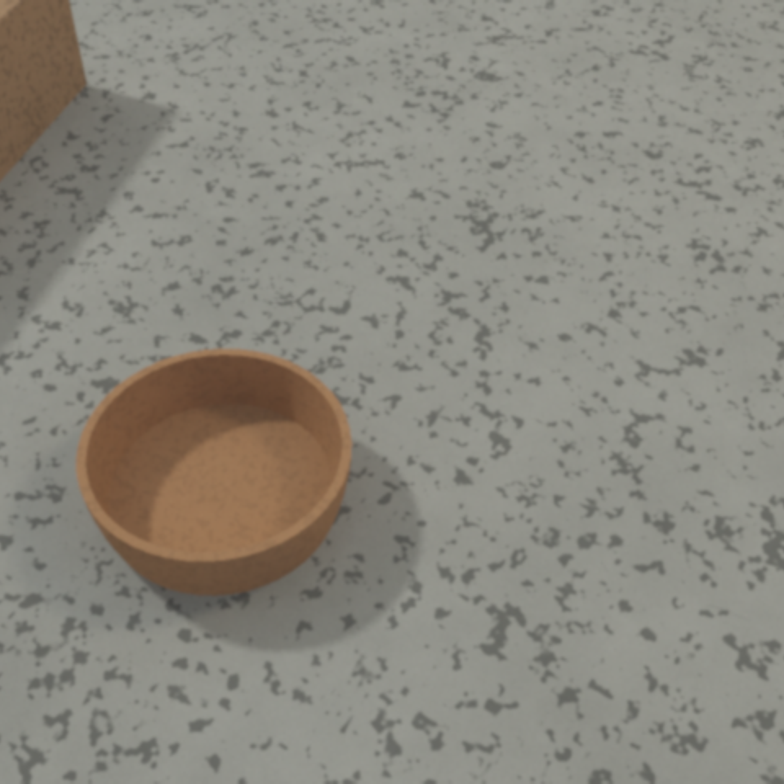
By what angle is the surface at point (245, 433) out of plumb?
Approx. 90°.
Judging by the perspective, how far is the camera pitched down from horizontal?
Approx. 47°.
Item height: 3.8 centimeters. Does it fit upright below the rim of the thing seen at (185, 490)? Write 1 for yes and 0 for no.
0
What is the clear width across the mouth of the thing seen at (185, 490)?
Approx. 8.5 centimeters.
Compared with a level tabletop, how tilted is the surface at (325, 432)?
Approx. 81°.
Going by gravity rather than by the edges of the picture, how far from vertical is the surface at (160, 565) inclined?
Approx. 6°.
